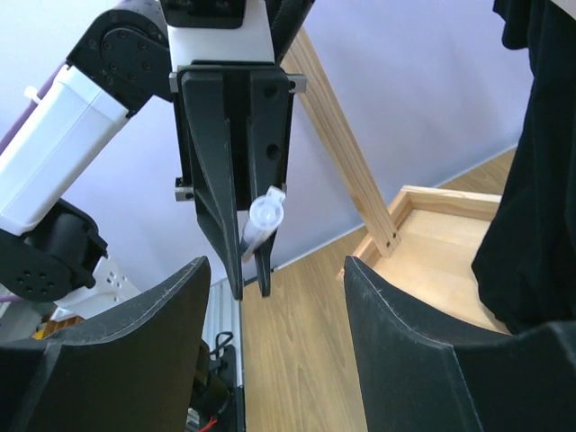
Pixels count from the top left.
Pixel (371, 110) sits 0.65 m from the camera.
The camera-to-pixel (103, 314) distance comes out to 0.09 m.
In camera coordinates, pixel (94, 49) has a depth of 0.24 m.
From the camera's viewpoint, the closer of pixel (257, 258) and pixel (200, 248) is pixel (257, 258).
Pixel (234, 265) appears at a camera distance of 0.19 m.
